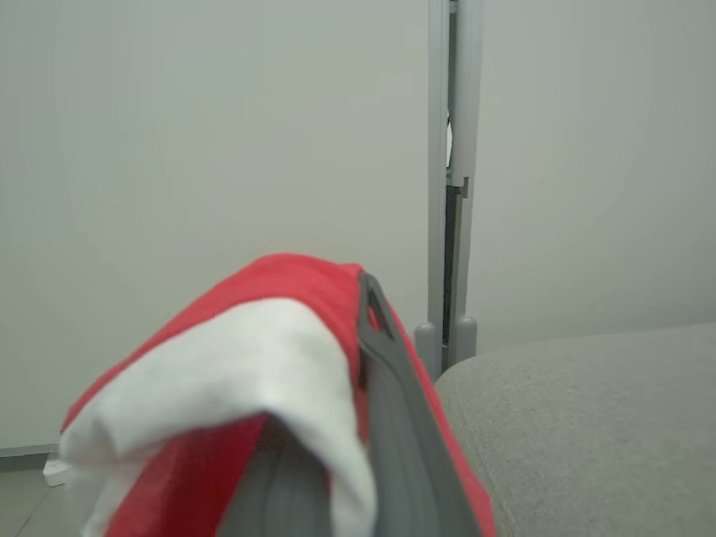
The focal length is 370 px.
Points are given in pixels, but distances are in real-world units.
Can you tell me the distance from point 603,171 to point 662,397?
446 millimetres

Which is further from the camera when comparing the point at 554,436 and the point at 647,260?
the point at 647,260

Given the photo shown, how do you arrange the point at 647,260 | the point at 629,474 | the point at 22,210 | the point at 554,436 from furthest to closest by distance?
1. the point at 647,260
2. the point at 22,210
3. the point at 554,436
4. the point at 629,474

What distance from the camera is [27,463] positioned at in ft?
2.37

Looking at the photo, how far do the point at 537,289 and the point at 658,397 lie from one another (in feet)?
1.32

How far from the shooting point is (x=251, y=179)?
54.5cm

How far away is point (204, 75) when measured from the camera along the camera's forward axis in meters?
0.49

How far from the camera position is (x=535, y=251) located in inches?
26.10

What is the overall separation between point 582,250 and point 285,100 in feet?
1.92

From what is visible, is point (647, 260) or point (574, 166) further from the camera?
point (647, 260)

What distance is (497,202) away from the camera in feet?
2.03

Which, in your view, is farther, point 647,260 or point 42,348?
point 647,260

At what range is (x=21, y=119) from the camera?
1.550ft

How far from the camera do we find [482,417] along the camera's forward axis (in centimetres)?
34.0

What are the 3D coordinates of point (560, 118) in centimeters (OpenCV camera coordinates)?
(32.4, -24.1, 57.5)

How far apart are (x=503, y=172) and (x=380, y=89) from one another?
242 mm

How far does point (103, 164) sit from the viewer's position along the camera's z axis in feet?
1.67

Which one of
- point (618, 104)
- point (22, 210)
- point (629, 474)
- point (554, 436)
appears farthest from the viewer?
point (618, 104)

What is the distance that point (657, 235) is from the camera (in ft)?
2.24

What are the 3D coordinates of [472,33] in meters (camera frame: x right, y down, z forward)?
(0.164, -0.340, 0.515)

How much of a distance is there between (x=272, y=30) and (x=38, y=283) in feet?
1.72

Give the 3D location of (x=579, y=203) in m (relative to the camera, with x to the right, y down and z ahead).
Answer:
(0.390, -0.115, 0.636)

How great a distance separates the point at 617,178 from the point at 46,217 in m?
0.93
